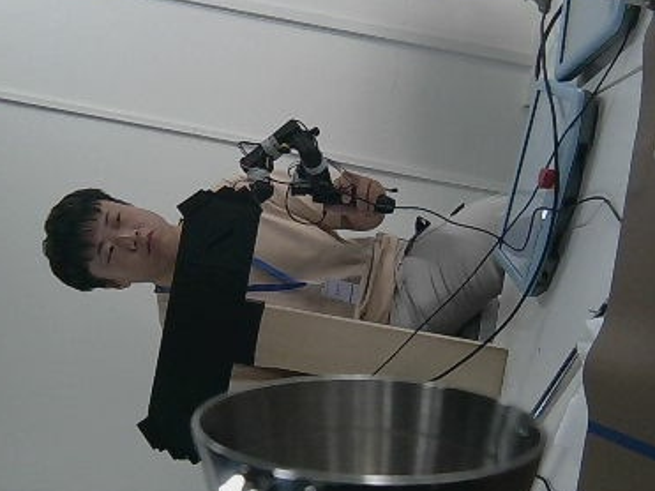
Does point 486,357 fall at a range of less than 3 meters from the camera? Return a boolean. True
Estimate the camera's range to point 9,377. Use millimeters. 2499 millimeters
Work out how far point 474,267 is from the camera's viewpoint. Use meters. 1.55 meters
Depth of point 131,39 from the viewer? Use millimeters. 2627 millimeters
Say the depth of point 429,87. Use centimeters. 269 centimeters
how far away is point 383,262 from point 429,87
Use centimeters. 107 centimeters
